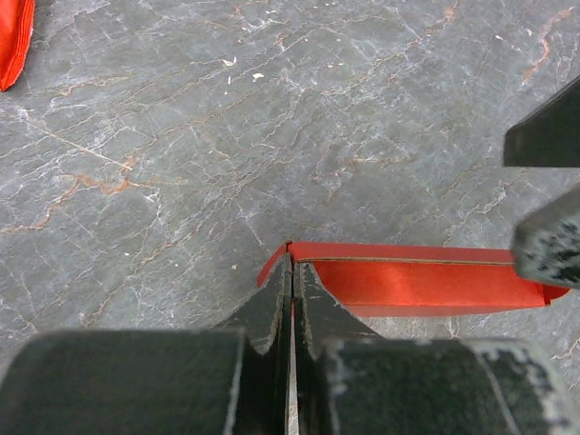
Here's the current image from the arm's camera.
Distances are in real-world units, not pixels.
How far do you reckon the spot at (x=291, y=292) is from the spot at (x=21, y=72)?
about 0.259 meters
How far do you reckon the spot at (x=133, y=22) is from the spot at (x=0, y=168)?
about 0.148 meters
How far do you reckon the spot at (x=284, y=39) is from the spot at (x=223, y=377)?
about 0.327 meters
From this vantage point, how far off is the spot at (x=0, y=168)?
about 0.225 meters
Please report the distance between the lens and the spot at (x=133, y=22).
about 0.290 meters
